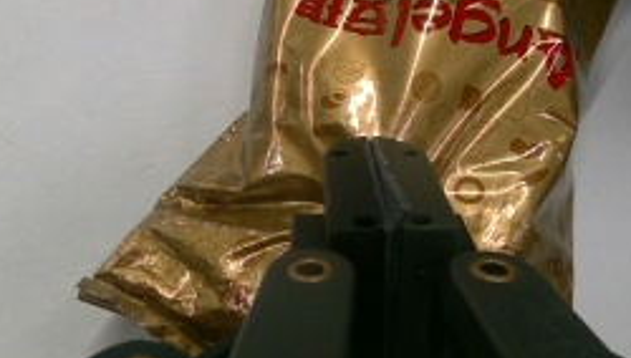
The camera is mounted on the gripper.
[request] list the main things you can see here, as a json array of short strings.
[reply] ["gold foil packaging", "black gripper", "white surface"]
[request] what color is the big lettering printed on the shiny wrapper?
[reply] the big lettering is red.
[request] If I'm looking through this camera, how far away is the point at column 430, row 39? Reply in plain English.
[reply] It's about 4.7 inches away.
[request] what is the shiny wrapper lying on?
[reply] it's lying on a plain white surface.
